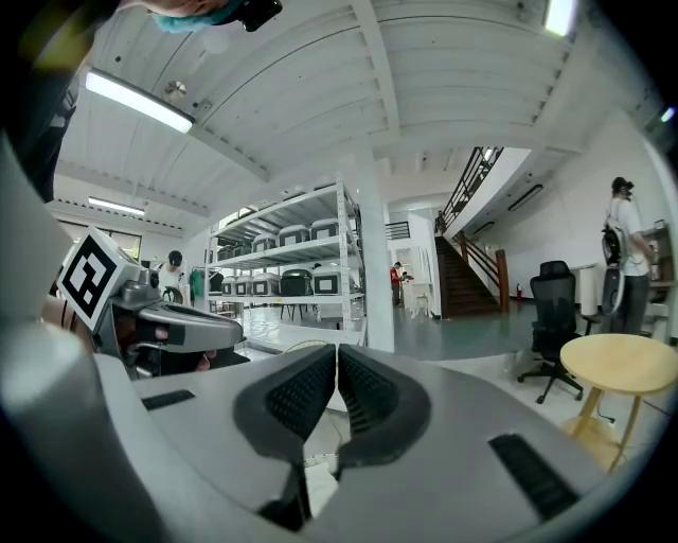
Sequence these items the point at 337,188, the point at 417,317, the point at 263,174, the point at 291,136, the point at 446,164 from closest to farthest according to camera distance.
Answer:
the point at 337,188, the point at 291,136, the point at 263,174, the point at 417,317, the point at 446,164

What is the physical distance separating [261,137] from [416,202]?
23.271ft

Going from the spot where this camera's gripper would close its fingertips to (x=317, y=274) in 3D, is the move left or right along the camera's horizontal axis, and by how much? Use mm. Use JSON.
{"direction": "left", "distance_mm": 184}

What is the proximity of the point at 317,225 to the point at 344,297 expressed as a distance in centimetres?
66.9

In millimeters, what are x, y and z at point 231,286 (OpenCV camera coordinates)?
(-1330, 231, 1729)

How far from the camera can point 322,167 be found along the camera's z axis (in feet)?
6.081

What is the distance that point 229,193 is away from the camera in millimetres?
2412

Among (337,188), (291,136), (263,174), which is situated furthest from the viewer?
(263,174)

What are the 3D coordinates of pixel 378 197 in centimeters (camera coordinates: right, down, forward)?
(38.3, -69.9, 149.0)

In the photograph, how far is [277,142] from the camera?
1622mm

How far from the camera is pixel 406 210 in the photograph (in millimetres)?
6987

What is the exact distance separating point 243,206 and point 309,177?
1444 mm

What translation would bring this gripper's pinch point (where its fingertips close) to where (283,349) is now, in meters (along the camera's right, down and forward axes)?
(-0.445, 0.595, 1.045)

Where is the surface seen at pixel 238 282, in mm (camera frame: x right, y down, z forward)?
(-1189, 171, 1688)

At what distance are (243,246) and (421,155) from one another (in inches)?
275.13

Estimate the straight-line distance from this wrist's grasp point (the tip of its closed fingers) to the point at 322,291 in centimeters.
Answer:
119.1

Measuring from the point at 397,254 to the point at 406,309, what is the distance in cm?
311.7

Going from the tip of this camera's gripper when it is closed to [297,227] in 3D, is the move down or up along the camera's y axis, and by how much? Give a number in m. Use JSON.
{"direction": "up", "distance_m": 0.421}

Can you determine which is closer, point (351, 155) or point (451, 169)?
point (351, 155)

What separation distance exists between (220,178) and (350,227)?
2411 millimetres

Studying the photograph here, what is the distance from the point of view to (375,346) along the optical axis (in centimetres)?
136.1

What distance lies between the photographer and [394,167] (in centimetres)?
626.5

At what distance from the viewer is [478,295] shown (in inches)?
119.00

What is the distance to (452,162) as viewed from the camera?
5446 mm

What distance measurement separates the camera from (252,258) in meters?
1.397

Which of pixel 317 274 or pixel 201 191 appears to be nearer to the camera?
pixel 317 274
